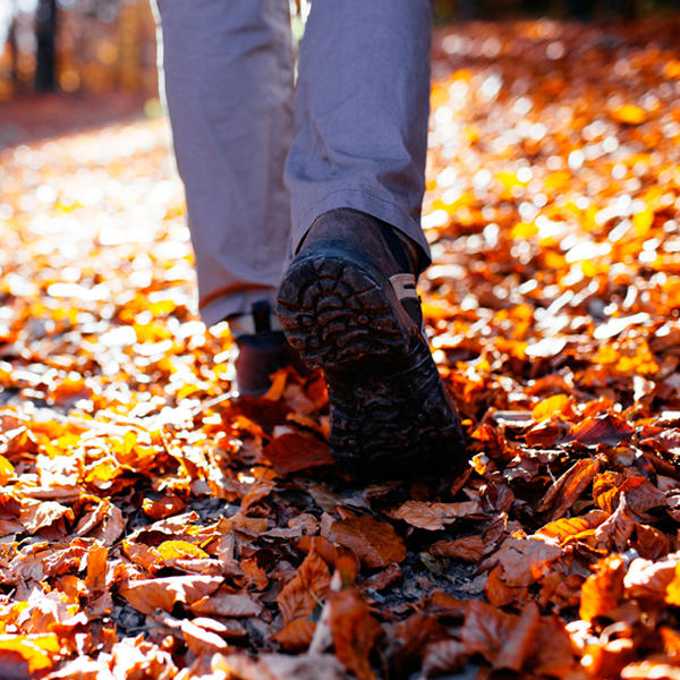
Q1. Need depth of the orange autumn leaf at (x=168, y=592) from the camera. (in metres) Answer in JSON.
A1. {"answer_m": 0.878}

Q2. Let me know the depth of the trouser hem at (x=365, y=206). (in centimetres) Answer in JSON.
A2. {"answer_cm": 94.0}

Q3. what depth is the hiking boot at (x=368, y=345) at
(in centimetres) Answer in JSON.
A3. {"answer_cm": 91.0}

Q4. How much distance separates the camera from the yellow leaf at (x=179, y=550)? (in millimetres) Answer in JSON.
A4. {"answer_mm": 941}

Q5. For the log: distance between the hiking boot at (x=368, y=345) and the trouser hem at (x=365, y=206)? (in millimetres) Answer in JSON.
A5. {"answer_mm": 124}

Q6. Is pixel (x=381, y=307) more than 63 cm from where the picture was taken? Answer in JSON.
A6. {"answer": true}

